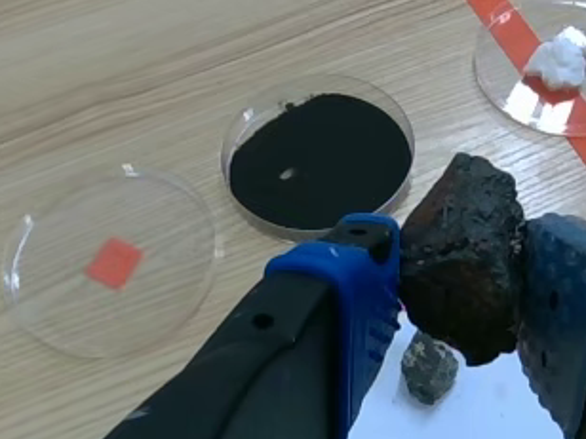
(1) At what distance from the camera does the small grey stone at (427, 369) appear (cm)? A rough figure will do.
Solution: I'd say 27 cm.
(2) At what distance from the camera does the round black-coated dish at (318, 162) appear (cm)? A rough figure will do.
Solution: I'd say 35 cm.
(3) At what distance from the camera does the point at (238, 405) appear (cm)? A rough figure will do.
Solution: I'd say 9 cm.
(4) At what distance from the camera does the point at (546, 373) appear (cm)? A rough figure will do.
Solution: I'd say 13 cm.
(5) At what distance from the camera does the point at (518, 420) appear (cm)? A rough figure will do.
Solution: I'd say 27 cm.
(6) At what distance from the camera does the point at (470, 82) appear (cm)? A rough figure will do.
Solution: I'd say 36 cm.
